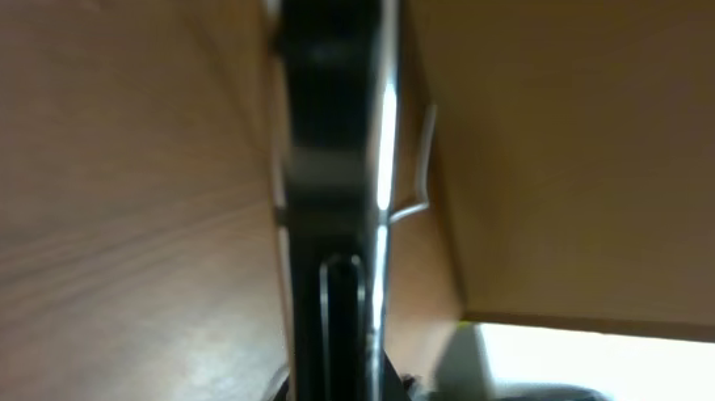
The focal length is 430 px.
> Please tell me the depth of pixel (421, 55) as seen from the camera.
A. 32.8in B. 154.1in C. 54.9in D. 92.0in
A. 32.8in
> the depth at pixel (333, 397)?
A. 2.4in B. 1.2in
A. 2.4in
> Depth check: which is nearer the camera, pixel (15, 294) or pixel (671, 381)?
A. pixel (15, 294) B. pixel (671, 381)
A. pixel (15, 294)
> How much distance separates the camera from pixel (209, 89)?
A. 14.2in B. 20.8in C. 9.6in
A. 14.2in
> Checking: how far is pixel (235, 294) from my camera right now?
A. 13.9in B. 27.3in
A. 13.9in
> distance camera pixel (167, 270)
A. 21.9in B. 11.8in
B. 11.8in
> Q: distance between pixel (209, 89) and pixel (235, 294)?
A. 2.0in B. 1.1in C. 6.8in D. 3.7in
C. 6.8in
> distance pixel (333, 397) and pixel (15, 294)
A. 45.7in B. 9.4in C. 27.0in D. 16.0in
B. 9.4in
